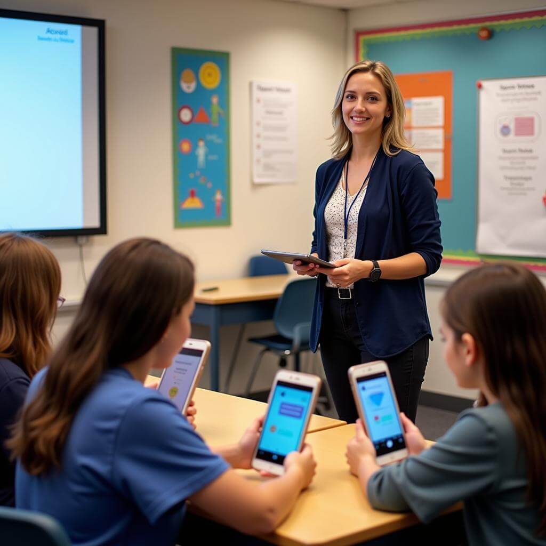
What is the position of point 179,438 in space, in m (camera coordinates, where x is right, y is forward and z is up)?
(-0.16, 1.41, -0.28)

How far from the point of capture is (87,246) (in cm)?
463

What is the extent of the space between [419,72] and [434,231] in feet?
9.80

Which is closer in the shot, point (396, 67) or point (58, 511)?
point (58, 511)

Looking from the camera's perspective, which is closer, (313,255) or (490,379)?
(490,379)

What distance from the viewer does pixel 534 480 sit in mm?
1429

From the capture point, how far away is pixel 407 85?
5.38 meters

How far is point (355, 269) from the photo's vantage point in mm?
2500

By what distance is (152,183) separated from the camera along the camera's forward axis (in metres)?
4.91

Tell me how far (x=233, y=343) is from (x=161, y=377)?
3181 mm

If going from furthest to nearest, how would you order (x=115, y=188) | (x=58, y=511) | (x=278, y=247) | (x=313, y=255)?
(x=278, y=247)
(x=115, y=188)
(x=313, y=255)
(x=58, y=511)

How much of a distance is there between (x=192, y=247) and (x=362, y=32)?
77.7 inches

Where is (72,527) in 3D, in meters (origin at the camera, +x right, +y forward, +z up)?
(-0.35, 1.42, -0.44)

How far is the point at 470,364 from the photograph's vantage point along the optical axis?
1528mm

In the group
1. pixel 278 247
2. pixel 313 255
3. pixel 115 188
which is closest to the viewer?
pixel 313 255

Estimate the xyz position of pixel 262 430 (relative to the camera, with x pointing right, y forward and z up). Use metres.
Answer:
(-0.02, 1.78, -0.34)

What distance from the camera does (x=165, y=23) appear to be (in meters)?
4.91

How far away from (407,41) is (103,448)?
4.54m

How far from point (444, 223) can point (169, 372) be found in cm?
342

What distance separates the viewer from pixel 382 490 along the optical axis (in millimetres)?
1593

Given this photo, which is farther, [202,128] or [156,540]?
[202,128]

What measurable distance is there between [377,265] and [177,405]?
2.65ft

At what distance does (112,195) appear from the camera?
473 centimetres
